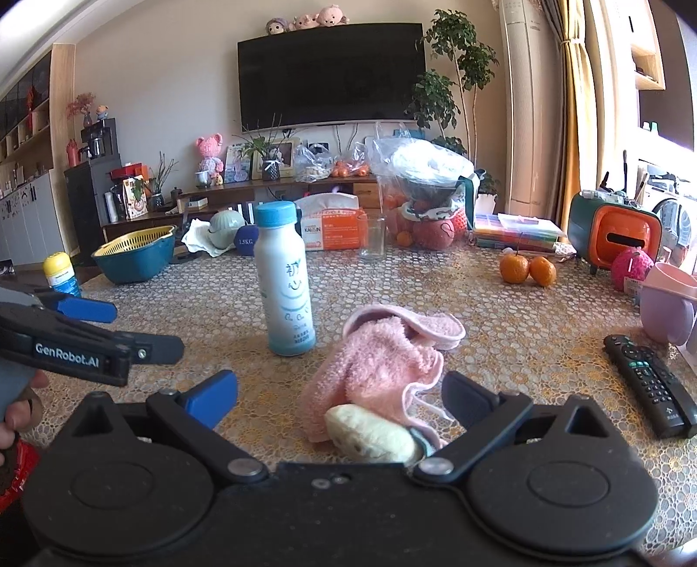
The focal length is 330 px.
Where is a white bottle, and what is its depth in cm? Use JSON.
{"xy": [279, 249], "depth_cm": 29.3}
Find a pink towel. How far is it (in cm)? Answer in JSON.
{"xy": [376, 369], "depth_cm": 22.9}
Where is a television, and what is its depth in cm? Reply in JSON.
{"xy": [354, 71], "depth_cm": 163.7}
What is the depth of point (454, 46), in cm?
134.4
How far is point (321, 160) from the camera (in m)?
1.680
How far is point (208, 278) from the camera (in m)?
0.559
